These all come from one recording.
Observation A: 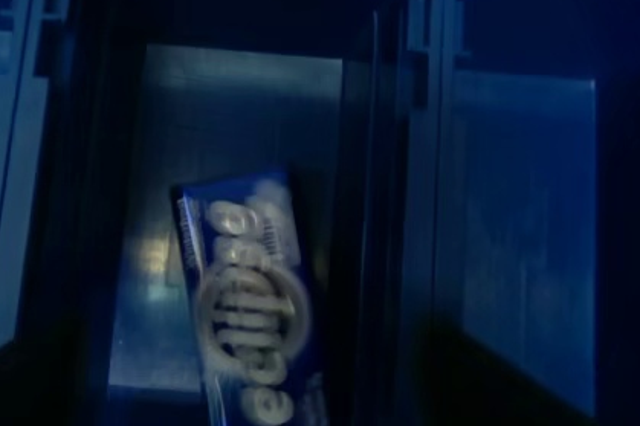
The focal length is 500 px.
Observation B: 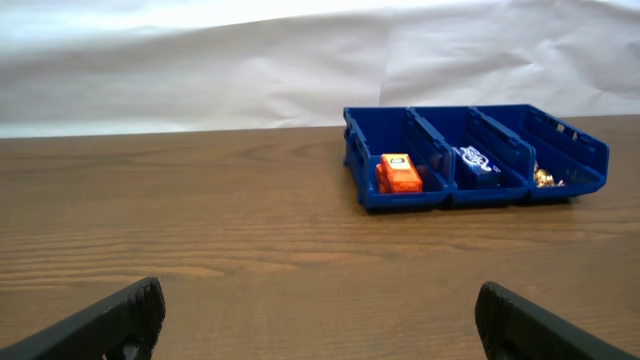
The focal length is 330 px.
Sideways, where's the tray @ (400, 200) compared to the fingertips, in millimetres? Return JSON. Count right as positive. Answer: {"right_mm": 85}
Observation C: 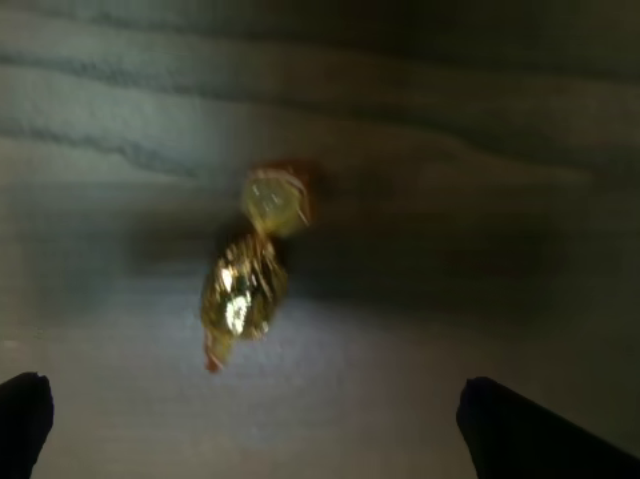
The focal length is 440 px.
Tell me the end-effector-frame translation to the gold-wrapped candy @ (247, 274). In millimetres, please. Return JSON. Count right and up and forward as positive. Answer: {"right_mm": -4, "up_mm": 15, "forward_mm": 20}
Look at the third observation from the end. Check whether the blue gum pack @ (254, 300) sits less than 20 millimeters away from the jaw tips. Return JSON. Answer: {"value": false}
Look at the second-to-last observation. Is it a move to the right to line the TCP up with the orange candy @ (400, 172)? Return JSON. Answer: {"value": true}
